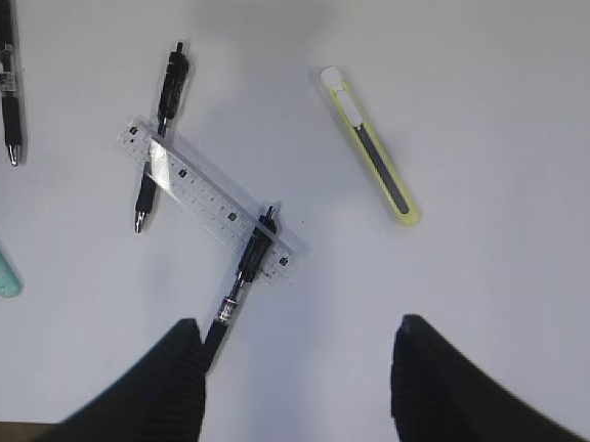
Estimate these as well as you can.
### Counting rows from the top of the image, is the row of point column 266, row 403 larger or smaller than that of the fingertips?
The row number is larger for point column 266, row 403.

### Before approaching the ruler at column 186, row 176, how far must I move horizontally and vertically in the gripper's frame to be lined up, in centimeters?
It's 7.4 centimeters left and 4.7 centimeters down.

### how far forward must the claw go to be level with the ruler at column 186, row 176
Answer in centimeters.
Approximately 25.5 centimeters.

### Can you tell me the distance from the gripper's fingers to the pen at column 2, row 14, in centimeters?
About 40.8 centimeters from the pen at column 2, row 14.

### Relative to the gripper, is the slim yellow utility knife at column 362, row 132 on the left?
No.

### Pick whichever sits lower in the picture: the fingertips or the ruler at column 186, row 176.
The fingertips are lower in the picture.

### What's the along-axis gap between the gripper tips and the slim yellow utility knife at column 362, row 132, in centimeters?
Estimated 25.4 centimeters.

